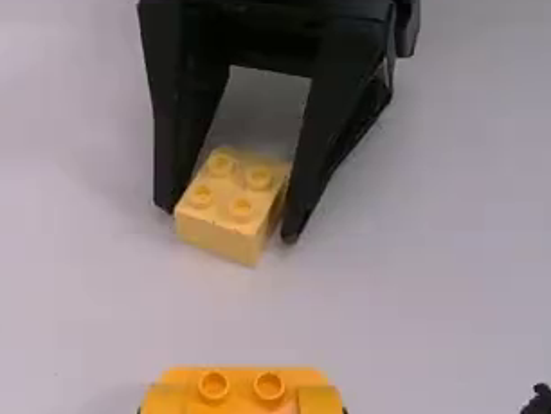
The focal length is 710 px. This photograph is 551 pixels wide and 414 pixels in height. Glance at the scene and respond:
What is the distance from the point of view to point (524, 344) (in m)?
0.244

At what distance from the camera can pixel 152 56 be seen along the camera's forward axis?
0.841ft

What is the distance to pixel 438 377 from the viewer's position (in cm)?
23.6

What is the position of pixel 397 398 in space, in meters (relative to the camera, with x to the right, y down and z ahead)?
(0.038, 0.061, 0.231)

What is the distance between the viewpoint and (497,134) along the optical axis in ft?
1.013

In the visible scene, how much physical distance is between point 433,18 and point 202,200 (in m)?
0.176

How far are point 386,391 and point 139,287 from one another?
0.305 feet

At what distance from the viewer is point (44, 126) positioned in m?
0.312

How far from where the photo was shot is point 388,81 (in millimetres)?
280

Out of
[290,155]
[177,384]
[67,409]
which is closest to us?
[177,384]

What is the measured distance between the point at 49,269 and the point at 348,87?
129mm

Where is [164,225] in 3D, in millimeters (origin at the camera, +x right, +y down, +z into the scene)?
(-44, 7, 276)

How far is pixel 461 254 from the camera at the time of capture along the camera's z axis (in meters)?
0.268

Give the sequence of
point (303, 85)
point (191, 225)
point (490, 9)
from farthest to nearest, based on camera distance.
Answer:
point (490, 9)
point (303, 85)
point (191, 225)

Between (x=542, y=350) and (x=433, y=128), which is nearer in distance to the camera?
(x=542, y=350)

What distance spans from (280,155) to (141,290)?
0.086 metres

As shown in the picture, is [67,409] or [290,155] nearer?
[67,409]

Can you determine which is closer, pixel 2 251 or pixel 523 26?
pixel 2 251

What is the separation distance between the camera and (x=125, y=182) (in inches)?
11.43

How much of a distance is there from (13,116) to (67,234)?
0.267ft

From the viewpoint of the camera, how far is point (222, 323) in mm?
248

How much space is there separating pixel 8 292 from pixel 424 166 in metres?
0.172

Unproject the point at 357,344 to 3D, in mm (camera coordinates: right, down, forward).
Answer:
(27, 46, 243)
